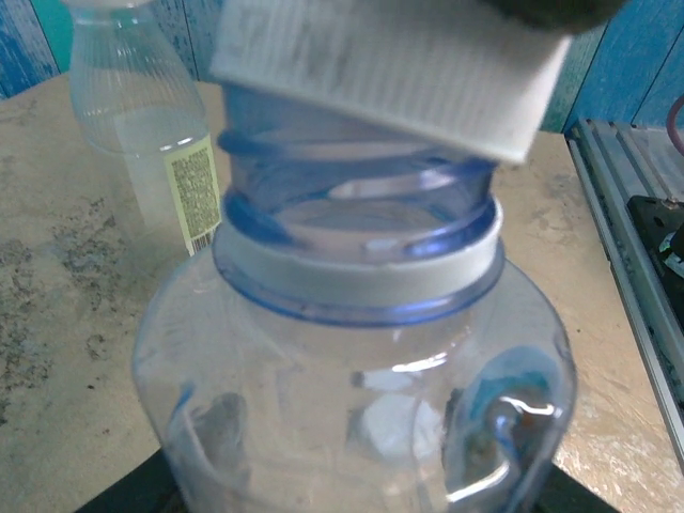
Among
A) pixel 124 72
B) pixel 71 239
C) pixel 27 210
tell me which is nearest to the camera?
pixel 124 72

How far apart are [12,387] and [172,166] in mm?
163

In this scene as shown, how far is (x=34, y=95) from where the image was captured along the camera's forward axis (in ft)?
1.78

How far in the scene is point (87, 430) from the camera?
0.745 ft

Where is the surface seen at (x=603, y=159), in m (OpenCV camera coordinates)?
(0.308, -0.116, 0.492)

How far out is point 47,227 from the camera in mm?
351

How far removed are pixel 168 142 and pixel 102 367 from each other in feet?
0.48

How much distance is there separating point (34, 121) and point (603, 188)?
65.7 cm

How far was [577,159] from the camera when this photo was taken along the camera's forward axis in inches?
20.18

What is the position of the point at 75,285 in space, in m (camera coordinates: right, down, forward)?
(-0.197, 0.021, 0.304)

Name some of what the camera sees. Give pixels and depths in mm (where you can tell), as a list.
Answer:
- yellowish label (192,183): 242 mm
- blue neck ring (353,289)

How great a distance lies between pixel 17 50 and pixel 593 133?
0.78 metres

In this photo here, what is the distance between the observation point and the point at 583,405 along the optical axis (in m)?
0.25

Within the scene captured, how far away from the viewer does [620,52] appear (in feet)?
1.68

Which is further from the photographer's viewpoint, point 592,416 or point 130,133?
point 592,416

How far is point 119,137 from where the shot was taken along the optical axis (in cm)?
20.9

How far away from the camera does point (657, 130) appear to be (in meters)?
0.55

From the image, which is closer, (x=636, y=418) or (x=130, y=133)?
(x=130, y=133)
